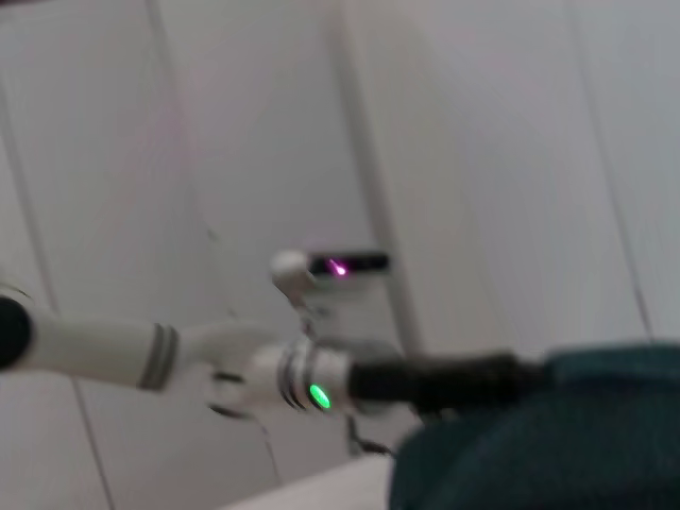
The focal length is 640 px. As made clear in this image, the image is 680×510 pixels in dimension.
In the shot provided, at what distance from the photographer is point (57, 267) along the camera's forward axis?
108.4 centimetres

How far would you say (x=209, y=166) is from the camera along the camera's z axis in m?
1.084

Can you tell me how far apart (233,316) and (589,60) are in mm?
709

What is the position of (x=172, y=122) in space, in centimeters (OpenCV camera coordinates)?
(-29.0, -22.3, 107.4)

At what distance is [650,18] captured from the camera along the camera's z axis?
21.94 inches

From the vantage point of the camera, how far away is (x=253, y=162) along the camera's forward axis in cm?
108.6

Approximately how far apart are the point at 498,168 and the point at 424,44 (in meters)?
0.205

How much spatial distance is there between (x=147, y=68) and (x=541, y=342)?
2.455ft

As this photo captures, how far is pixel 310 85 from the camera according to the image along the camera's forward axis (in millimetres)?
1079

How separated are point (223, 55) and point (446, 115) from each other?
16.18 inches

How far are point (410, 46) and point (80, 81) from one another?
0.546 m

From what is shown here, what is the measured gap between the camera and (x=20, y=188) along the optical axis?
1082mm

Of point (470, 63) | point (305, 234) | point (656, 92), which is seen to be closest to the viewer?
point (656, 92)

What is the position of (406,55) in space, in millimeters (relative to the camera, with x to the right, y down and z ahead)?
(84, -285, 917)

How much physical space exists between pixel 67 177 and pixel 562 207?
0.789 metres

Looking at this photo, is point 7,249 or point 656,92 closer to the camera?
point 656,92

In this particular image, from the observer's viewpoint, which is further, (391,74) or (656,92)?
(391,74)

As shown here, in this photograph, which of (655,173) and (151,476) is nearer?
(655,173)

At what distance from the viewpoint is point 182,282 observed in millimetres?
1103

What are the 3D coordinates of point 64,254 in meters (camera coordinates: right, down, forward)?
(-0.472, -0.004, 1.083)

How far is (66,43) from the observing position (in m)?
1.049

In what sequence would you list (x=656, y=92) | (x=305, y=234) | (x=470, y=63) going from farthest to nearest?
(x=305, y=234) → (x=470, y=63) → (x=656, y=92)

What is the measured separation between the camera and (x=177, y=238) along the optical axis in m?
1.096
